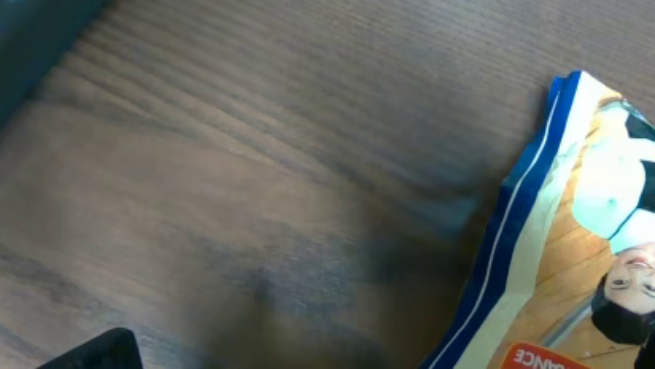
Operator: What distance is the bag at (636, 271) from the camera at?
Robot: About 0.124m.
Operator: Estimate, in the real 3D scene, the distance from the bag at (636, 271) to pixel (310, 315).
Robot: About 0.098m.
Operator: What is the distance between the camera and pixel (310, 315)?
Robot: About 0.171m.
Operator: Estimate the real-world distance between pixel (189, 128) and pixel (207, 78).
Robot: About 0.022m.
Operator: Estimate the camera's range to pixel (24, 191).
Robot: About 0.184m.
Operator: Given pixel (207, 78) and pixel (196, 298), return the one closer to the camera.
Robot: Pixel (196, 298).
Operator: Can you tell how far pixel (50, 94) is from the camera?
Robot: About 0.198m.
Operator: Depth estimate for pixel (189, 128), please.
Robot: About 0.195m.
